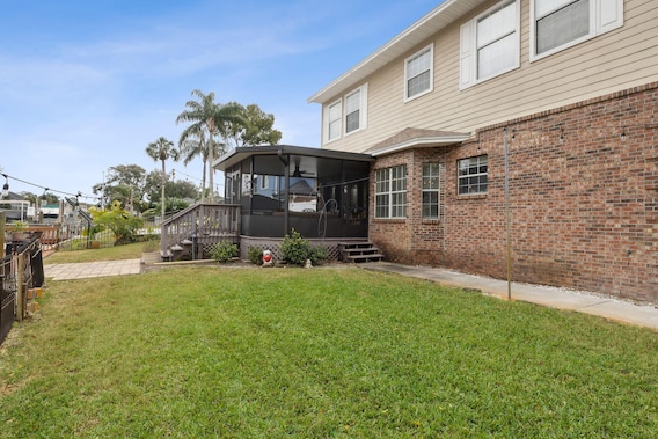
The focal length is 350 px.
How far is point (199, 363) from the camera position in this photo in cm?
328

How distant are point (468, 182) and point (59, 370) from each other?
839 centimetres

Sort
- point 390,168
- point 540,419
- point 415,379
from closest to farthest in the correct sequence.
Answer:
point 540,419
point 415,379
point 390,168

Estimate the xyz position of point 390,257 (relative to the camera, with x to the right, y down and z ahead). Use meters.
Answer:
(1.81, 1.12, 10.18)

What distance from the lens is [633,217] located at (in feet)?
18.7

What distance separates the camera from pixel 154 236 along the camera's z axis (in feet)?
62.2

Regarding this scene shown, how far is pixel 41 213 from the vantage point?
21271mm

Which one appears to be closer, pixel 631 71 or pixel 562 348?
pixel 562 348

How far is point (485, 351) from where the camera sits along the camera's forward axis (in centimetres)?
352

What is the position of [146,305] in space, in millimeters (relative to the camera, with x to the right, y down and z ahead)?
(-2809, 1320, 5348)

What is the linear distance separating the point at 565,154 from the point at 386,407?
628 centimetres

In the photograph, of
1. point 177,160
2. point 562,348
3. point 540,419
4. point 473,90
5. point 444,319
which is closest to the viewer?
point 540,419

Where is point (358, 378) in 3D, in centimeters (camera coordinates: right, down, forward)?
(25, 136, 298)

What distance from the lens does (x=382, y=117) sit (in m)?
11.8

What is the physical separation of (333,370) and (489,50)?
8.47m

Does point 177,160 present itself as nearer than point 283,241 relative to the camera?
No

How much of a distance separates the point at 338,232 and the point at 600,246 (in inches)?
256

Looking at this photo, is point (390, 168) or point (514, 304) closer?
point (514, 304)

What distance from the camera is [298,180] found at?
12.7 m

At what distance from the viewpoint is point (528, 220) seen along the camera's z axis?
7198mm

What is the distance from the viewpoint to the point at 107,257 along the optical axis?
11820 millimetres

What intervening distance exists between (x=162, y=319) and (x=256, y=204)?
6640mm

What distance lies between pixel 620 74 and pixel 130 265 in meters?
12.0
